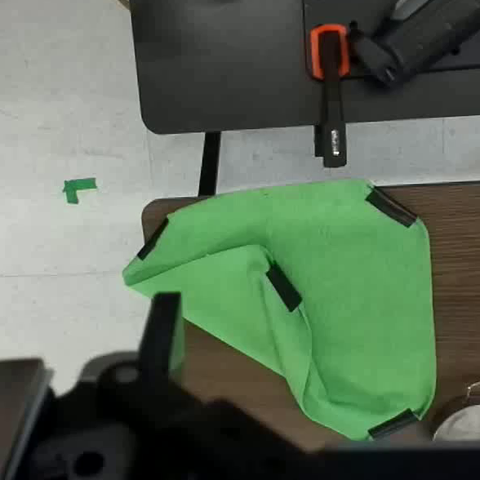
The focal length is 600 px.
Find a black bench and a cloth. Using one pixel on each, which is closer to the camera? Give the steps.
Black bench: at (231, 57), depth ≈ 48.8 cm
Cloth: at (362, 303), depth ≈ 56.9 cm
Depths: 48.8 < 56.9
Closer to the camera: black bench
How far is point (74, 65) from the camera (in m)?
1.262
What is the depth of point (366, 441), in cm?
58.9
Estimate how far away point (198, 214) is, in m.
0.572
